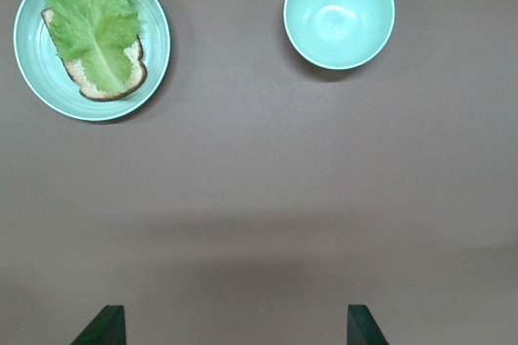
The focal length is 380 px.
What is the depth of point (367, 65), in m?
0.515
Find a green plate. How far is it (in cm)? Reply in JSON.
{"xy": [34, 70], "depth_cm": 49.1}
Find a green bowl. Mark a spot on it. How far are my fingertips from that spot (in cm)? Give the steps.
Where the fingertips would meet: pixel (237, 313), depth ≈ 16.4 cm
Green bowl: pixel (338, 10), depth ≈ 49.6 cm
Forward = object depth - fingertip depth = 49.6 - 16.4 = 33.2 cm
Right of the fingertips ≈ 11.2 cm
Down from the fingertips ≈ -27.4 cm
Straight-line distance = √(forward² + right² + down²) = √(33.2² + 11.2² + (-27.4)²) = 44.5 cm
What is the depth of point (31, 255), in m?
0.530
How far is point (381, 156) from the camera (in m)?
0.526
